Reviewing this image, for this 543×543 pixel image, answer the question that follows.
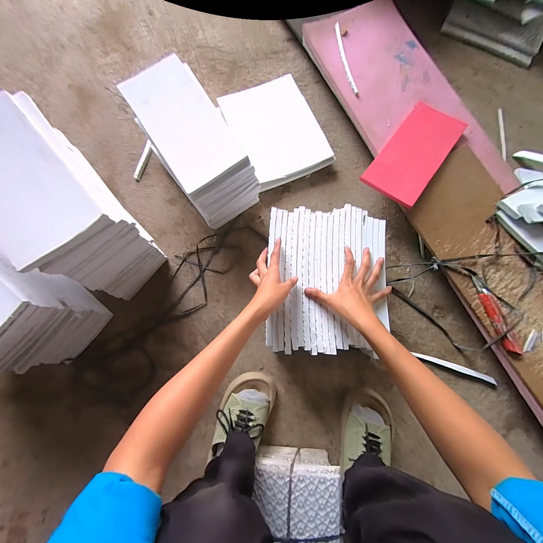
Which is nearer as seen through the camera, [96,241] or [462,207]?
[96,241]

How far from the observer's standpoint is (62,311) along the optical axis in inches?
15.96

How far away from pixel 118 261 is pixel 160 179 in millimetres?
299

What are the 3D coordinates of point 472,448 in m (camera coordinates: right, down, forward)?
(0.202, 0.178, 0.236)

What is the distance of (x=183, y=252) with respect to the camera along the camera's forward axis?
1.937 ft

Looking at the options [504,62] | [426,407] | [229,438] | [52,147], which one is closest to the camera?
[426,407]

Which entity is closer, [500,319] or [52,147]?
[52,147]

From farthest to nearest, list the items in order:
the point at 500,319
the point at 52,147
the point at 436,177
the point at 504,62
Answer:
the point at 504,62
the point at 436,177
the point at 500,319
the point at 52,147

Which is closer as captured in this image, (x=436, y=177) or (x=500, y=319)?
(x=500, y=319)

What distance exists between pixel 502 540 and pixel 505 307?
470 mm

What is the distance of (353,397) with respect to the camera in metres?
0.519

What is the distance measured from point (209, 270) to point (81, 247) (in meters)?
0.264

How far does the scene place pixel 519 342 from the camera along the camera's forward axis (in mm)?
483

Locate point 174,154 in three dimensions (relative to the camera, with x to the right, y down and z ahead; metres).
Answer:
(-0.183, -0.220, 0.443)

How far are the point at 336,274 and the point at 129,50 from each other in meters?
0.902

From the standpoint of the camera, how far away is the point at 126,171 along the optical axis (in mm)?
630

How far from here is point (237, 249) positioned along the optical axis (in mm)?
586

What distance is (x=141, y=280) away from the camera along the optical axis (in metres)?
0.542

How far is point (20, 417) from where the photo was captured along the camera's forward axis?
49.5cm

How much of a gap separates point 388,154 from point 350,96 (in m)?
0.192

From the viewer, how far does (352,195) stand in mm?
619

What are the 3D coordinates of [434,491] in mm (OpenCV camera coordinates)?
(147, 199, 212)

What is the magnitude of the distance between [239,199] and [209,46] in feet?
1.771
